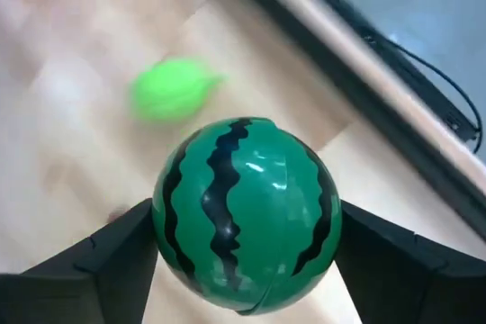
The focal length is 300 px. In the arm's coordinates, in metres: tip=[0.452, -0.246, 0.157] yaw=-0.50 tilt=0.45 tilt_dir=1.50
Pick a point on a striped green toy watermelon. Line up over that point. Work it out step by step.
Striped green toy watermelon: at (246, 216)
Where the gripper would land: (251, 211)
Gap right in the picture ≈ 0.003 m
Gap up in the picture ≈ 0.004 m
Picture right, in the arm's axes = (cos(yaw), sin(yaw)) = (cos(-0.50), sin(-0.50)) = (0.878, -0.479)
Picture up, in the arm's axes = (-sin(yaw), cos(yaw)) = (0.479, 0.878)
Move = gap right × picture right + gap up × picture up = 0.003 × (0.878, -0.479) + 0.004 × (0.479, 0.878) = (0.005, 0.002) m
Target = tip + move = (0.452, -0.246) + (0.005, 0.002) = (0.457, -0.244) m
Length of the move = √(0.005² + 0.002²) = 0.005 m
Lined up already (within 0.02 m)? 0.005 < 0.02, so yes
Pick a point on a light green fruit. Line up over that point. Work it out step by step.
Light green fruit: at (172, 88)
Where the gripper would land: (251, 211)
Gap right in the picture ≈ -0.072 m
Gap up in the picture ≈ 0.080 m
Picture right, in the arm's axes = (cos(yaw), sin(yaw)) = (cos(-0.50), sin(-0.50)) = (0.878, -0.479)
Picture up, in the arm's axes = (-sin(yaw), cos(yaw)) = (0.479, 0.878)
Move = gap right × picture right + gap up × picture up = -0.072 × (0.878, -0.479) + 0.080 × (0.479, 0.878) = (-0.025, 0.105) m
Target = tip + move = (0.452, -0.246) + (-0.025, 0.105) = (0.427, -0.141) m
Length of the move = √((-0.025)² + 0.105²) = 0.108 m
Lined up already (within 0.02 m)? 0.108 ≥ 0.02, so no
